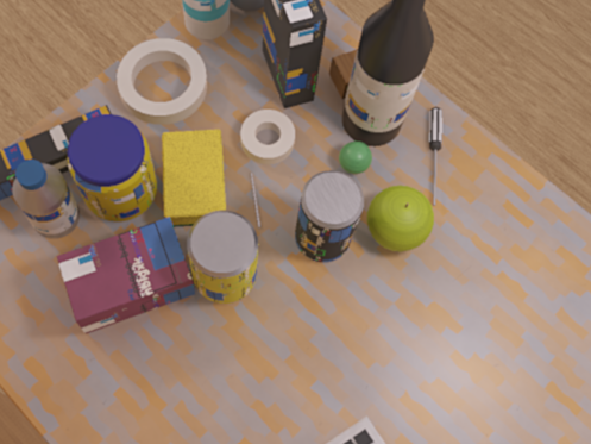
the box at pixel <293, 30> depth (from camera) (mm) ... 845
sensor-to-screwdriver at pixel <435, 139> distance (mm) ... 988
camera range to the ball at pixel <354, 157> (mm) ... 948
